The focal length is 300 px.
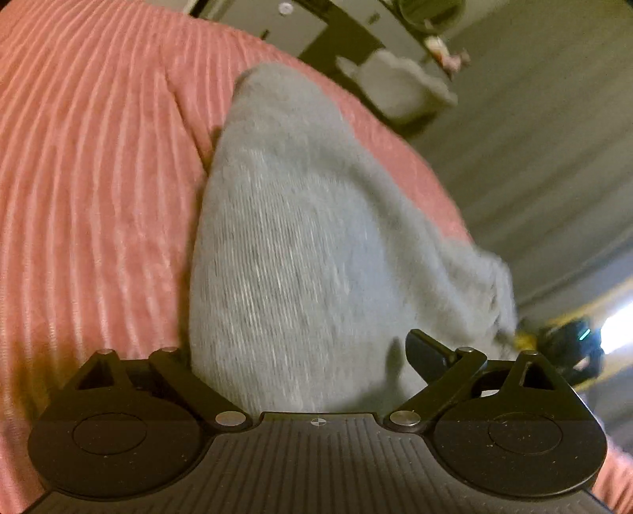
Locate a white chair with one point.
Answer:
(400, 87)

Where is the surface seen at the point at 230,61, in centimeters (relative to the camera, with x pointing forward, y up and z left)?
(23.8, 20.1, 8.8)

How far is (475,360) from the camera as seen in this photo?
3.36 inches

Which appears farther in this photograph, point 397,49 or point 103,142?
point 397,49

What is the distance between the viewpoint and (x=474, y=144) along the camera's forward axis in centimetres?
116.2

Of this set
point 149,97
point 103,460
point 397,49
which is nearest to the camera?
point 103,460

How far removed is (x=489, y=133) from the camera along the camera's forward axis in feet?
3.620

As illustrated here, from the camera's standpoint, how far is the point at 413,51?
108.0 centimetres

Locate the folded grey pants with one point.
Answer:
(301, 237)

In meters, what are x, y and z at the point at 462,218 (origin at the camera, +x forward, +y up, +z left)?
(1.189, 0.195, -0.629)

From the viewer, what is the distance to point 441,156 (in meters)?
1.295

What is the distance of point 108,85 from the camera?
0.135 m

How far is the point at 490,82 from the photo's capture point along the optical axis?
1.091 m

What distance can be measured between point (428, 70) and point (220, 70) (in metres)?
1.393

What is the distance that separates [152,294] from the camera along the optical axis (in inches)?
4.18

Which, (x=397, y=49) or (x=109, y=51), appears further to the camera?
(x=397, y=49)

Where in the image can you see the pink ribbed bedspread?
[87,166]

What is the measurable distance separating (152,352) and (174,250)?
51 millimetres

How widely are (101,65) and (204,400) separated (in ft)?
0.730

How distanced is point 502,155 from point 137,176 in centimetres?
134.8
